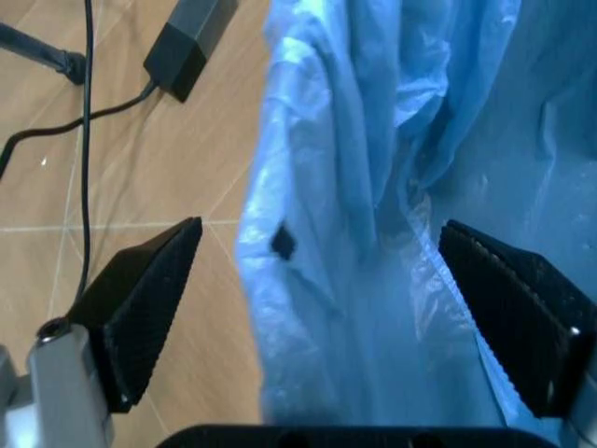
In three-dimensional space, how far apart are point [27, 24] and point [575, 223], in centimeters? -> ~68.3 centimeters
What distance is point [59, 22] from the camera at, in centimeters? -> Looks like 44.1 centimeters.
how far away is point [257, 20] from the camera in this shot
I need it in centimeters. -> I'd say 37.4 centimeters.
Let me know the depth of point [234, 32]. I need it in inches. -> It's 14.8 inches away.
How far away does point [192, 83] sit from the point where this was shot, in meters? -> Maybe 0.372 meters.
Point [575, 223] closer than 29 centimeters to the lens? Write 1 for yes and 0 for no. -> 1
